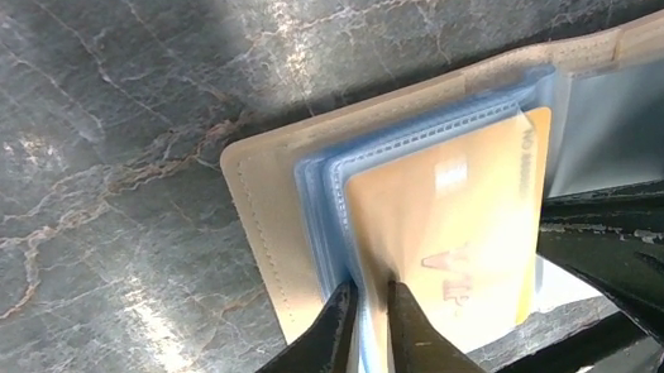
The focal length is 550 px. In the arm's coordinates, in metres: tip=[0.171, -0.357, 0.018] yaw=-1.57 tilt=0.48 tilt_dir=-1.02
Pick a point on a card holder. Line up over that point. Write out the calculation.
Card holder: pixel (259, 214)
Going straight down, the gripper lands at: (373, 295)
Error right in the picture ≈ -0.025 m
Error up in the picture ≈ 0.029 m
Picture right, in the arm's axes = (cos(yaw), sin(yaw)) = (cos(-1.57), sin(-1.57)) = (0.001, -1.000)
Picture up, in the arm's axes = (-sin(yaw), cos(yaw)) = (1.000, 0.001)
Move = error right · picture right + error up · picture up = -0.025 · (0.001, -1.000) + 0.029 · (1.000, 0.001) = (0.029, 0.025) m
Target = tip + move = (0.171, -0.357) + (0.029, 0.025) = (0.200, -0.332) m
Distance to move = √(0.029² + 0.025²) = 0.038 m
Lined up before moving (within 0.02 m)? 0.038 ≥ 0.02, so no
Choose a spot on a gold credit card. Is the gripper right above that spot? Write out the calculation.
Gold credit card: pixel (455, 226)
Going straight down, the gripper lands at: (373, 295)
Error right in the picture ≈ 0.024 m
Error up in the picture ≈ 0.017 m
Picture right, in the arm's axes = (cos(yaw), sin(yaw)) = (cos(-1.57), sin(-1.57)) = (0.001, -1.000)
Picture up, in the arm's axes = (-sin(yaw), cos(yaw)) = (1.000, 0.001)
Move = error right · picture right + error up · picture up = 0.024 · (0.001, -1.000) + 0.017 · (1.000, 0.001) = (0.017, -0.024) m
Target = tip + move = (0.171, -0.357) + (0.017, -0.024) = (0.188, -0.381) m
Distance to move = √(0.017² + (-0.024)²) = 0.029 m
Lined up (within 0.02 m)? 0.029 ≥ 0.02, so no
